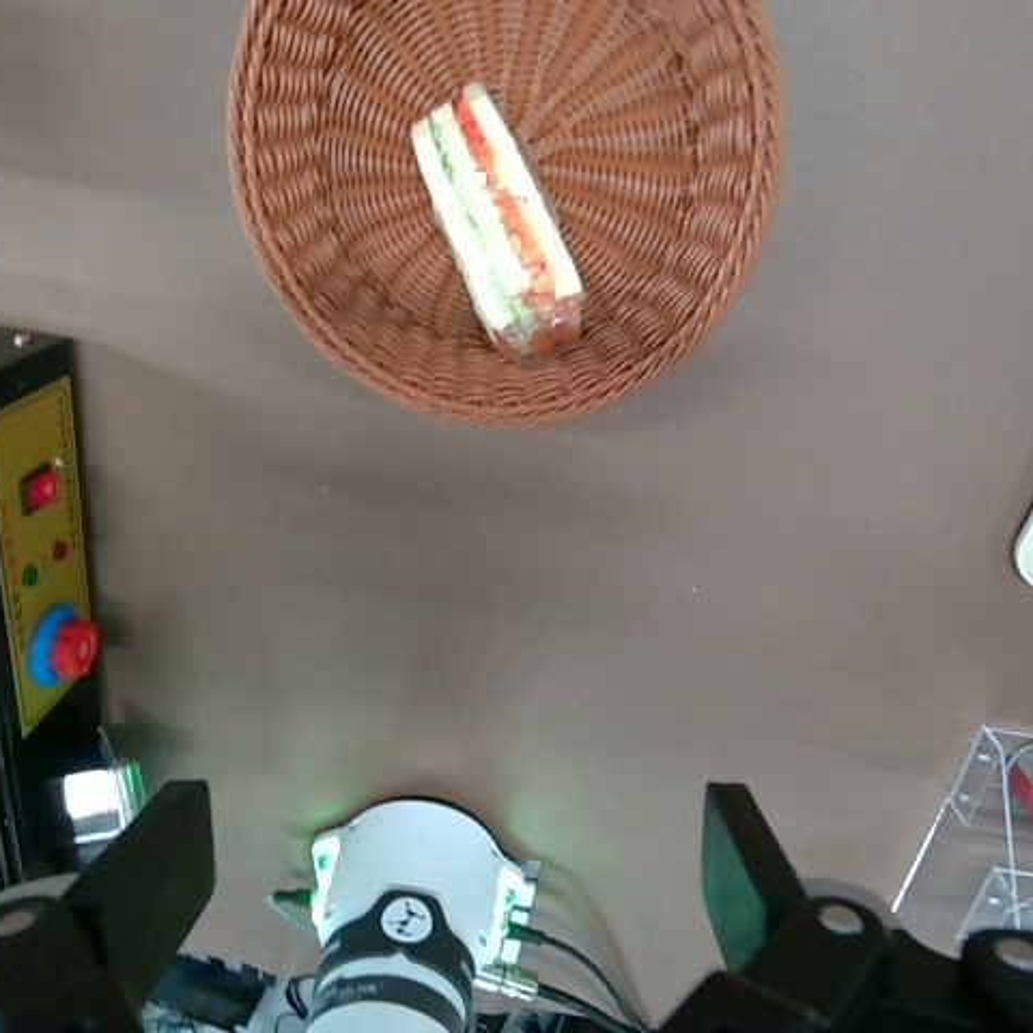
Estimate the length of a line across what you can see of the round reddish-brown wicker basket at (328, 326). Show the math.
Actual size ≈ 29.1 cm
Edges: (239, 211), (771, 211)
Apparent size = 771 − 239 = 532 px
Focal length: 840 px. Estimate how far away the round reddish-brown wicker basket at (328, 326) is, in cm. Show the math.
Distance from the camera = focal length × actual size ÷ apparent size = 840 × 29.1 ÷ 532 = 45.9 cm
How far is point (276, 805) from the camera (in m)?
0.731
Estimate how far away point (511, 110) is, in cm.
47.2
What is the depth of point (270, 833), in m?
0.747
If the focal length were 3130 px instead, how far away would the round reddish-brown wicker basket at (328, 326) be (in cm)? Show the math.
Distance from the camera = focal length × actual size ÷ apparent size = 3130 × 29.1 ÷ 532 = 171.2 cm
